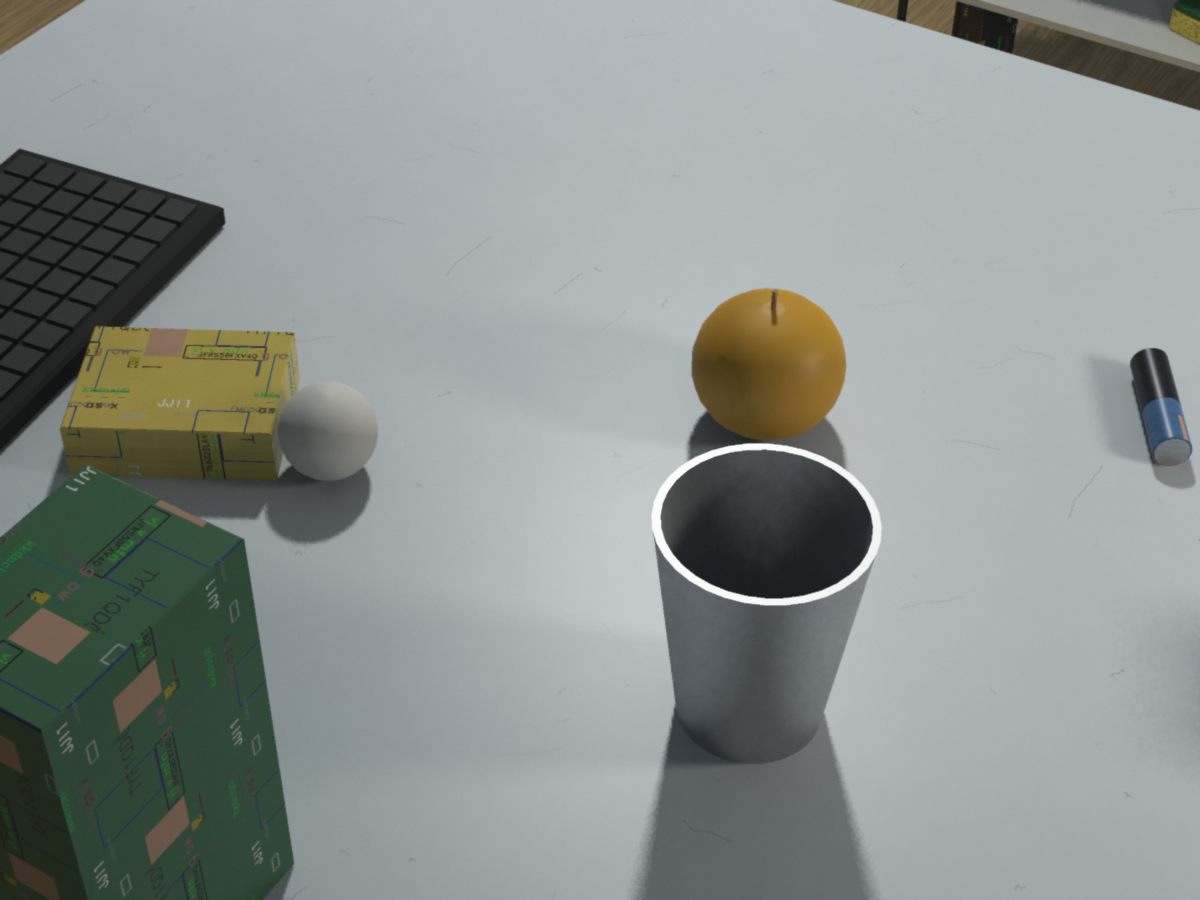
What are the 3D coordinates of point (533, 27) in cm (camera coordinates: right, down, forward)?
(-4.0, -25.6, 121.6)

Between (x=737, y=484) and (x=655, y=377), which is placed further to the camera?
(x=655, y=377)

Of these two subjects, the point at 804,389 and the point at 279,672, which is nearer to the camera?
the point at 279,672

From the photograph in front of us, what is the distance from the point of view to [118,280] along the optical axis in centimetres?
100.1

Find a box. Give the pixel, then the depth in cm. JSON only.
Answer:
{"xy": [181, 403], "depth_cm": 91.5}

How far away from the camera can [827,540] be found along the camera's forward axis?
0.792 m

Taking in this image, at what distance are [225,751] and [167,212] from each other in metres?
0.435

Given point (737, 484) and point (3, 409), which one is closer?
point (737, 484)

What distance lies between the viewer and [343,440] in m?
0.892

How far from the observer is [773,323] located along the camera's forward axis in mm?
905

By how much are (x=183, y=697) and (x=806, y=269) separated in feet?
1.621

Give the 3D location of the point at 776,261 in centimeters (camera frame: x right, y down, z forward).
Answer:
(9.2, -9.8, 104.7)

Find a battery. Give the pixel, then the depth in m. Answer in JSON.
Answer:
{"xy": [1160, 407], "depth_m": 0.938}

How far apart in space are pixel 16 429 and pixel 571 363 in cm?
26.5

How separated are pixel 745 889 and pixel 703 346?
267 millimetres

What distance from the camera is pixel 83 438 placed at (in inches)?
35.65

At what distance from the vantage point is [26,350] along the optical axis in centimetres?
96.1

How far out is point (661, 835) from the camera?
777mm

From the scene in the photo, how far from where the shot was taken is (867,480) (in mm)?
925
